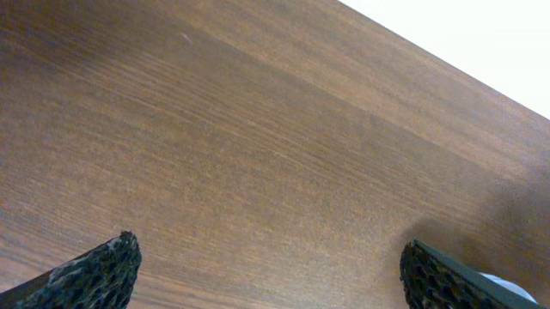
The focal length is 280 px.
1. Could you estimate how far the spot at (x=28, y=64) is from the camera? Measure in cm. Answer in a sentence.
The spot at (x=28, y=64) sits 24.7 cm from the camera.
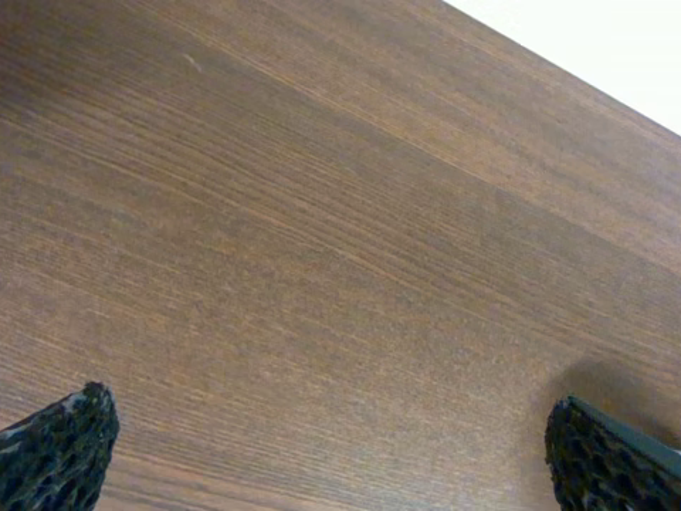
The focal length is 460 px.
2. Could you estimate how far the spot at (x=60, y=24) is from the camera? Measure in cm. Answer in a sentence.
The spot at (x=60, y=24) sits 28.1 cm from the camera.
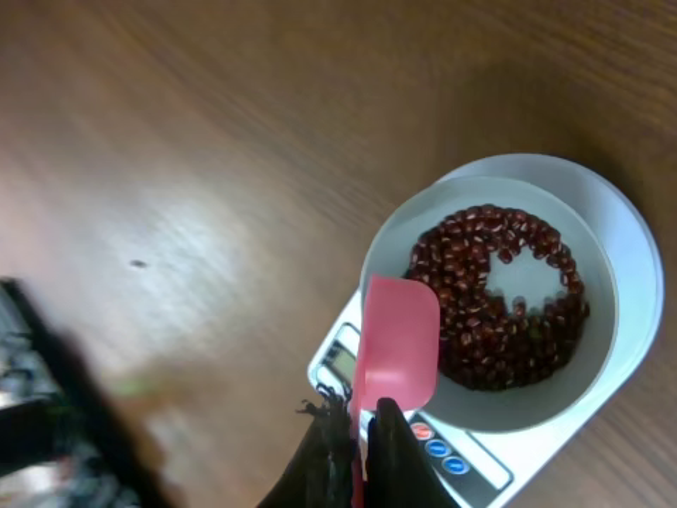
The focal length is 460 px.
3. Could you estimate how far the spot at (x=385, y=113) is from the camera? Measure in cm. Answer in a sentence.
The spot at (x=385, y=113) sits 32.4 cm from the camera.
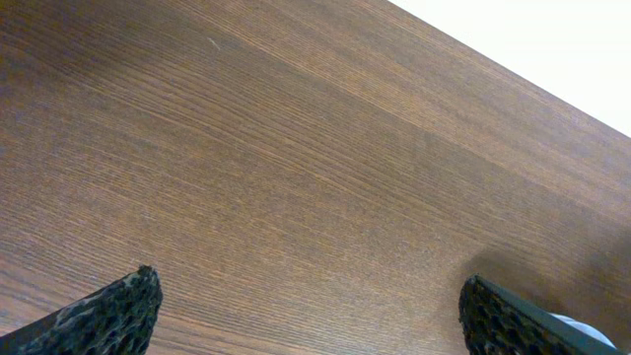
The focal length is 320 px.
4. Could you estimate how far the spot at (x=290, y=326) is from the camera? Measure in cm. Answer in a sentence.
The spot at (x=290, y=326) sits 26.0 cm from the camera.
